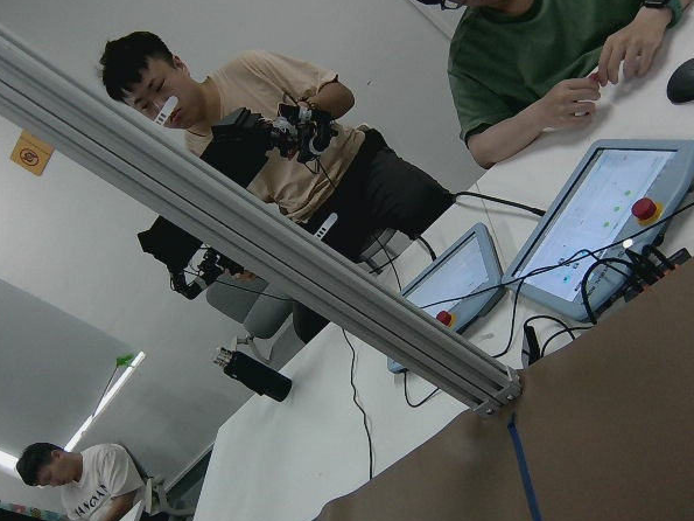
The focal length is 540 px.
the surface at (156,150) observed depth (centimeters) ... 47.5
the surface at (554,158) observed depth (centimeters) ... 105.5
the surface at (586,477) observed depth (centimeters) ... 51.7
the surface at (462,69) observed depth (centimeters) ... 127.1
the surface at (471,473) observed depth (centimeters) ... 63.9
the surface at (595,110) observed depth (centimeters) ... 102.8
